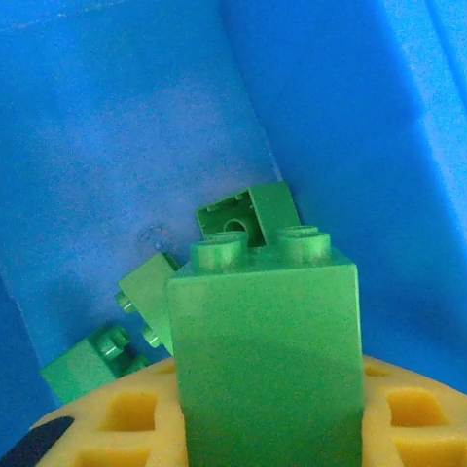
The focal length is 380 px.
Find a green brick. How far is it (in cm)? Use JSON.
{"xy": [98, 360], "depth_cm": 13.4}
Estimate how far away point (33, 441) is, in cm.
5.8
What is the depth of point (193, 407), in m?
0.070
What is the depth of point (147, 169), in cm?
17.0
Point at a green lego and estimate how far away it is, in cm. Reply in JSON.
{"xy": [265, 318], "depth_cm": 6.5}
